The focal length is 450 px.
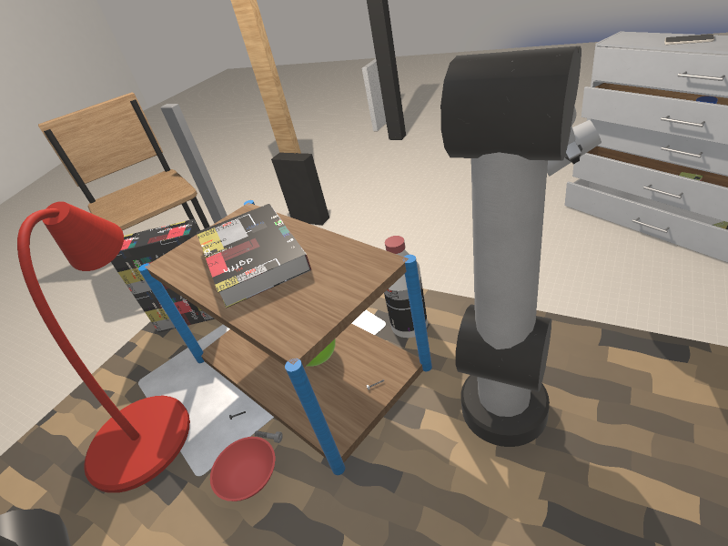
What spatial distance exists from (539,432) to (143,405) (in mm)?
606

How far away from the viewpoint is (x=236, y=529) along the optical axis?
568 mm

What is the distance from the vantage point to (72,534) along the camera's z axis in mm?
603

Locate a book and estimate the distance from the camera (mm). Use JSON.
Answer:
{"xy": [251, 254], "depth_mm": 604}

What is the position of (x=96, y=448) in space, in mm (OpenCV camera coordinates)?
(-408, 267, 684)

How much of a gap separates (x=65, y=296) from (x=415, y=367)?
7.963 ft

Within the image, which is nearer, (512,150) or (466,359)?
(512,150)

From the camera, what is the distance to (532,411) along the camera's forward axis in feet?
1.90

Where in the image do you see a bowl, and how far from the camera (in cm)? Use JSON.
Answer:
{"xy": [242, 469], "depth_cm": 62.7}

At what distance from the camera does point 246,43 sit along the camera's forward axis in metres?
2.06

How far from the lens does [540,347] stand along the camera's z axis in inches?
19.23

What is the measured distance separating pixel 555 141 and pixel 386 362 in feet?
1.49

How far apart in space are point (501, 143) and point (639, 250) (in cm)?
181.0

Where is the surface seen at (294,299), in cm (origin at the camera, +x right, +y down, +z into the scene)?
(-8.6, 3.3, 55.6)

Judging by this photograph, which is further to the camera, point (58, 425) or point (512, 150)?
point (58, 425)

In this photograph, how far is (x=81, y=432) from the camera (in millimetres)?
738

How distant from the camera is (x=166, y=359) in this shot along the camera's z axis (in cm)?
83.6

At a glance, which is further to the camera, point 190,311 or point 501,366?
point 190,311

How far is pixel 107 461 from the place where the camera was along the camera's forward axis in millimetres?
661
